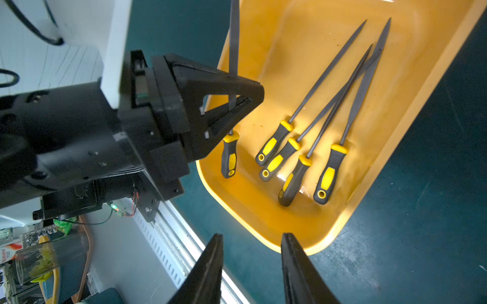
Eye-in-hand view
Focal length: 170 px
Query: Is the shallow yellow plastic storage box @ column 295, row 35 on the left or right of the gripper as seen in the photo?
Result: Right.
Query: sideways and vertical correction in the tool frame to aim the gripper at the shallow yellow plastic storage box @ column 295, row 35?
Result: 0.059 m to the right, 0.112 m up.
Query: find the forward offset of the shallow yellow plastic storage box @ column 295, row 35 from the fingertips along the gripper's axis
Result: 0.176 m.
